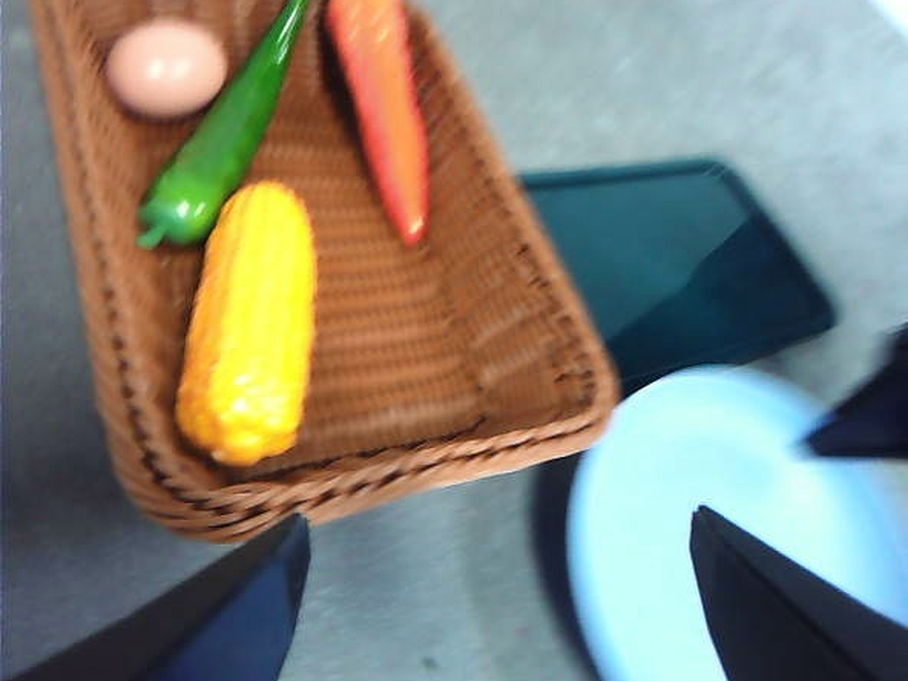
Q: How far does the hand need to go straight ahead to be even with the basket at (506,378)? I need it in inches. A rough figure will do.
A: The basket at (506,378): 8in.
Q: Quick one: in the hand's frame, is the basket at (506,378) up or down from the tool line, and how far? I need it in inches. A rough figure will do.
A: Shift 2in down.
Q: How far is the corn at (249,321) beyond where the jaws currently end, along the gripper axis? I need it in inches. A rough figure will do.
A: 6in more.
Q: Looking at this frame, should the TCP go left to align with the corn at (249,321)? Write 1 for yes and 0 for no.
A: 1
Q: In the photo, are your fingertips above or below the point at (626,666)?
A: In the photo, the fingertips are above the point at (626,666).
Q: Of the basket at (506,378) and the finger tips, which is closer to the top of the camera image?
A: The basket at (506,378) is nearer the top of the camera image than the finger tips.
